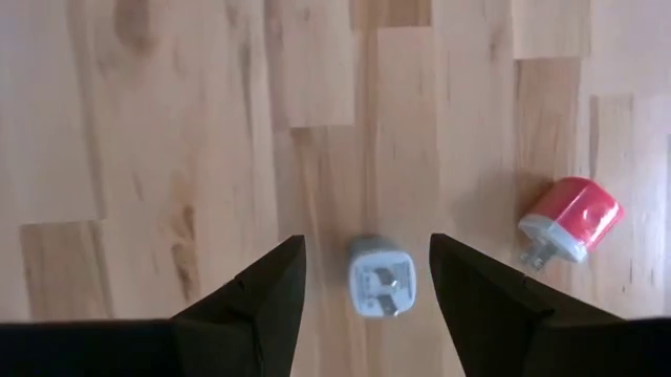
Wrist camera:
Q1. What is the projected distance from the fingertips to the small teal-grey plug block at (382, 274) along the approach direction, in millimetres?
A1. Something like 33 mm.

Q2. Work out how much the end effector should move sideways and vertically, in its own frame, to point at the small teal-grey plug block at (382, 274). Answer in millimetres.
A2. Shift 6 mm right and 33 mm down.

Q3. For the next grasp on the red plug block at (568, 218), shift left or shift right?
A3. My answer: right.

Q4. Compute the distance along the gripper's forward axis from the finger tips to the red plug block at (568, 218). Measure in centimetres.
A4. 5.2 cm or so.

